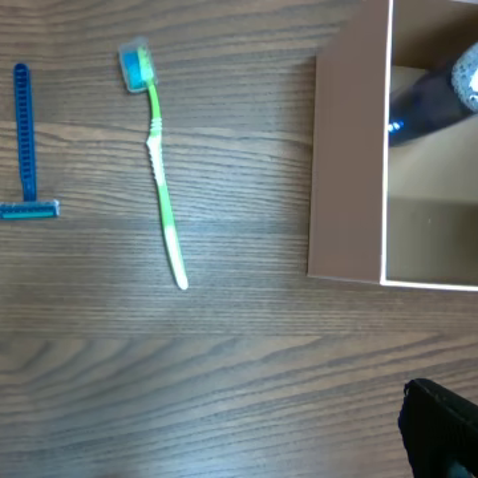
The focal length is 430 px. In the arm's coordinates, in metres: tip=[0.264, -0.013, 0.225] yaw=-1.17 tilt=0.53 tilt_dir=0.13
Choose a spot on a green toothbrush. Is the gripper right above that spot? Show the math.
Green toothbrush: at (136, 64)
Going straight down, the gripper lands at: (142, 302)
Offset right in the image ~ -0.007 m
Offset up in the image ~ 0.178 m
Image right, in the arm's axes = (cos(yaw), sin(yaw)) = (cos(-1.17), sin(-1.17)) = (0.390, -0.921)
Image up, in the arm's axes = (-sin(yaw), cos(yaw)) = (0.921, 0.390)
Move = offset right * image right + offset up * image up = -0.007 * (0.390, -0.921) + 0.178 * (0.921, 0.390) = (0.161, 0.076) m
New position = tip + move = (0.264, -0.013) + (0.161, 0.076) = (0.425, 0.063) m
Distance to move = sqrt(0.161**2 + 0.076**2) = 0.178 m
Lined up (within 0.02 m)? 0.178 >= 0.02, so no
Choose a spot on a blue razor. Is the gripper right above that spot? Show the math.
Blue razor: at (29, 210)
Going straight down, the gripper lands at: (142, 302)
Offset right in the image ~ -0.080 m
Offset up in the image ~ 0.067 m
Image right, in the arm's axes = (cos(yaw), sin(yaw)) = (cos(-1.17), sin(-1.17)) = (0.390, -0.921)
Image up, in the arm's axes = (-sin(yaw), cos(yaw)) = (0.921, 0.390)
Move = offset right * image right + offset up * image up = -0.080 * (0.390, -0.921) + 0.067 * (0.921, 0.390) = (0.031, 0.100) m
New position = tip + move = (0.264, -0.013) + (0.031, 0.100) = (0.295, 0.087) m
Distance to move = sqrt(0.031**2 + 0.100**2) = 0.105 m
Lined up (within 0.02 m)? 0.105 >= 0.02, so no
